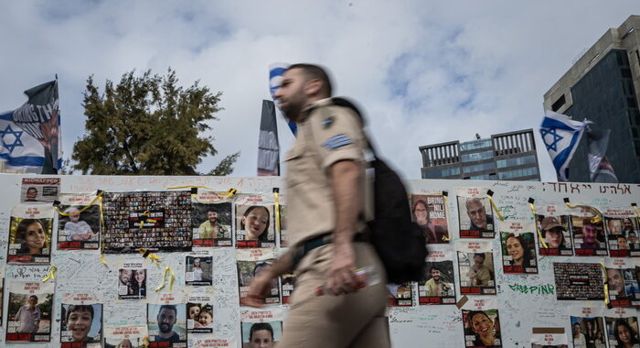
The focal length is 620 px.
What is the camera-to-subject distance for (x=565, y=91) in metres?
72.6

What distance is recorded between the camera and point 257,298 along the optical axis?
226 centimetres

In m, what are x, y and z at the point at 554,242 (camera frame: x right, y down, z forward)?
(2.49, 0.72, 6.58)

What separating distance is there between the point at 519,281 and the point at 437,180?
4.35ft

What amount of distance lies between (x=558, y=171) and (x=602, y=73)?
63371mm

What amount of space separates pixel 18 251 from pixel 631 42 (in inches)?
2591

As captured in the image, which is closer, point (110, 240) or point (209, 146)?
point (110, 240)

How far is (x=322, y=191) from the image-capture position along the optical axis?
199 centimetres

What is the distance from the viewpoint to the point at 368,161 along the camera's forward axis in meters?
2.12

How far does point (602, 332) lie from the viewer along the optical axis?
6414mm

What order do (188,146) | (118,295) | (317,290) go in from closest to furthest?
(317,290) → (118,295) → (188,146)

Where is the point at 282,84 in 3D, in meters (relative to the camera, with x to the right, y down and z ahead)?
(-0.14, -0.32, 2.25)

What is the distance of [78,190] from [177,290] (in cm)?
132

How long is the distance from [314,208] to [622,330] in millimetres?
5741

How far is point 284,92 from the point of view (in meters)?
2.21

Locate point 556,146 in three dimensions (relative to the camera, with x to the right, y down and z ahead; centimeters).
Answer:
(299, -34, 784)

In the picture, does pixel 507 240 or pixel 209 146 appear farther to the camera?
pixel 209 146

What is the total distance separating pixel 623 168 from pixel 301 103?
67.5m

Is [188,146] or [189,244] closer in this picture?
[189,244]

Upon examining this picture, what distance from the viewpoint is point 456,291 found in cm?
621

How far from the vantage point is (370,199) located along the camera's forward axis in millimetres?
2008

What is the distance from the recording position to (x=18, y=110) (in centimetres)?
680

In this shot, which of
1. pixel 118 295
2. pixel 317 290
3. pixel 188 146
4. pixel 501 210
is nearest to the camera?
pixel 317 290
